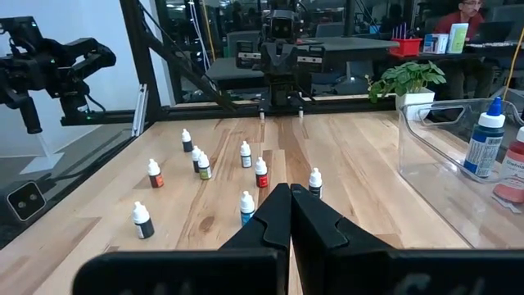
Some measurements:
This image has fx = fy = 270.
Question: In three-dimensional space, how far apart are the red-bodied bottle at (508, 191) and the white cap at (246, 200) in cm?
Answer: Approx. 34.5 cm

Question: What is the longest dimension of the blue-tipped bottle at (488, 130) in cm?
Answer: Approx. 11.6 cm

